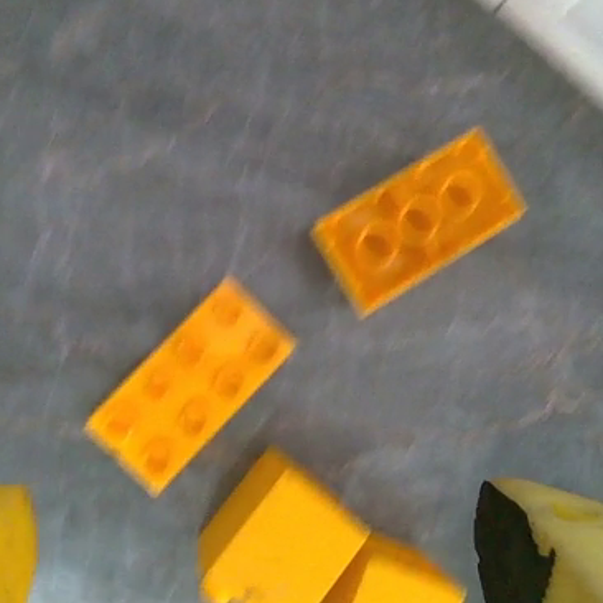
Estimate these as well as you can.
Nudging the orange lego at (445, 203) sideways with fingers on its right side in the camera's view: away from the gripper or toward the gripper? Answer in JSON.
Answer:
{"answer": "toward the gripper"}
Which side edge of the frame is the orange lego at (445, 203) closest to: left or right? Answer in JSON.
Answer:
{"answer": "right"}
